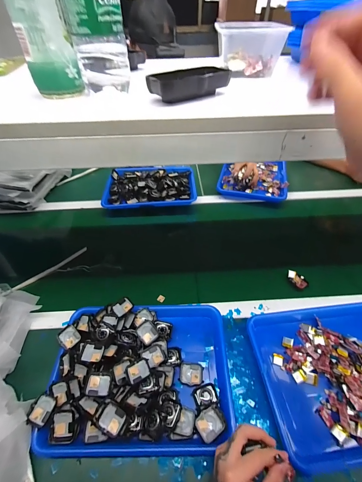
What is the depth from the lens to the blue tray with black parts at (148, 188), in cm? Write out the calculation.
Opposite edges: (104, 189), (196, 186)
True size across the view ≈ 34.3 cm
Size in pixels = √((196 - 104)² + (189 - 186)²) = 92 px
Focal length ≈ 230 px
Depth = focal length · true size / size in pixels = 230 · 34.3 / 92 = 85.7 cm
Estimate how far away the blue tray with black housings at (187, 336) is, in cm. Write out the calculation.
Opposite edges: (32, 430), (234, 429)
True size across the view ≈ 38.7 cm
Size in pixels = √((234 - 32)² + (430 - 429)²) = 202 px
Depth = focal length · true size / size in pixels = 230 · 38.7 / 202 = 44.1 cm
